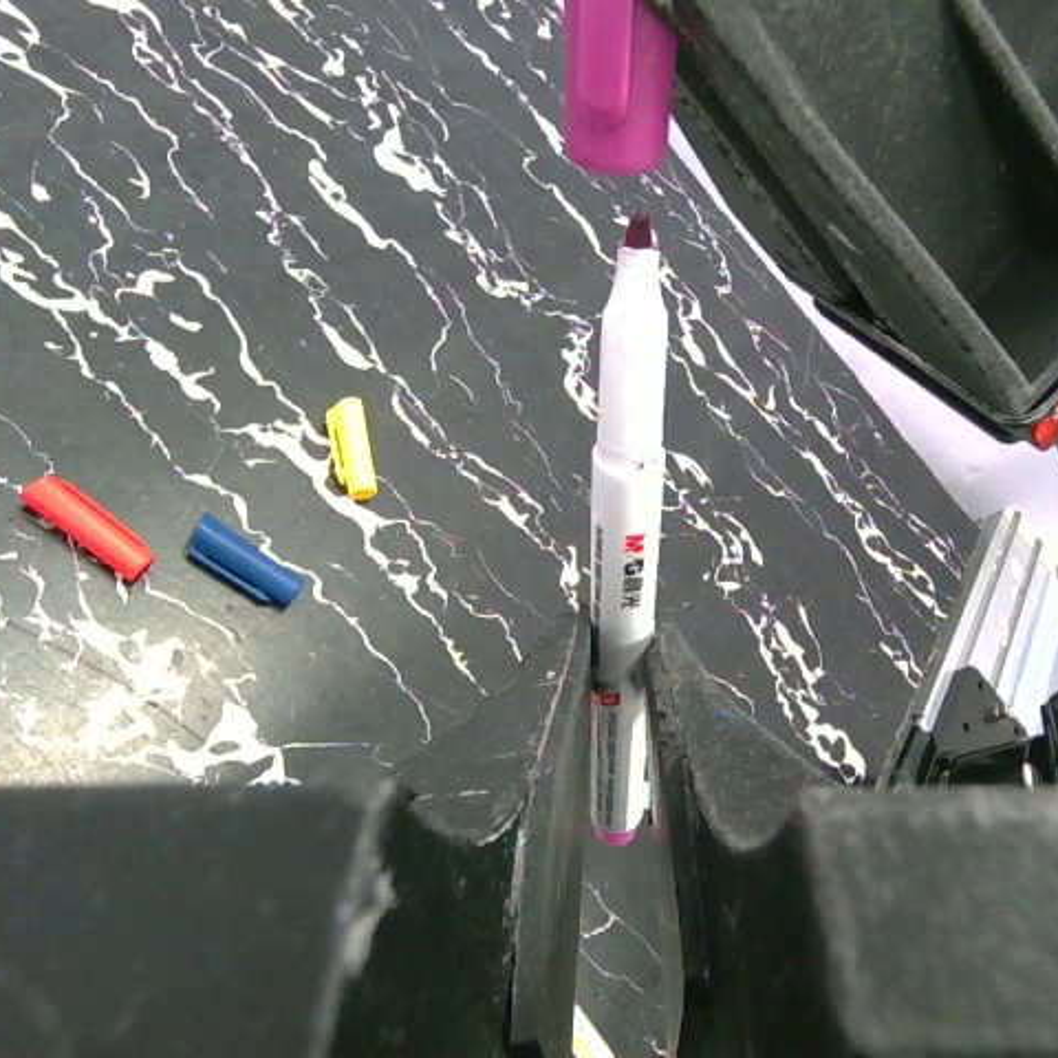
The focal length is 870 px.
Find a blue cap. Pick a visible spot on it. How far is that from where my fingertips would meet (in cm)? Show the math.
Where the fingertips would meet: pixel (617, 644), depth ≈ 14.9 cm
Blue cap: pixel (219, 549), depth ≈ 29.6 cm
Forward = object depth - fingertip depth = 29.6 - 14.9 = 14.7 cm
Right of the fingertips ≈ -13.9 cm
Down from the fingertips ≈ -1.4 cm
Straight-line distance = sqrt(forward^2 + right^2 + down^2) = sqrt(14.7^2 + (-13.9)^2 + (-1.4)^2) = 20.3 cm
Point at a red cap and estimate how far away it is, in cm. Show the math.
Position in the image: (54, 497)
Opposite edges: (33, 483), (146, 568)
Size in the image = sqrt((146 - 33)^2 + (568 - 483)^2) = 141 px
Actual size ≈ 4.2 cm
Depth = focal length * actual size / size in the image = 870 * 4.2 / 141 = 25.9 cm
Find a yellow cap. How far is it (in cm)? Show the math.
Position in the image: (351, 461)
Opposite edges: (341, 402), (359, 500)
Size in the image = sqrt((359 - 341)^2 + (500 - 402)^2) = 100 px
Actual size ≈ 4.2 cm
Depth = focal length * actual size / size in the image = 870 * 4.2 / 100 = 36.5 cm
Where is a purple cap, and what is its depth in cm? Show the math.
Position in the image: (622, 49)
Opposite edges: (567, 87), (671, 87)
Size in the image = 671 - 567 = 104 px
Actual size ≈ 1.0 cm
Depth = focal length * actual size / size in the image = 870 * 1.0 / 104 = 8.4 cm
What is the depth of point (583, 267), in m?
0.496
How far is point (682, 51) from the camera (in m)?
0.087
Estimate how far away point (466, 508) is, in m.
0.378
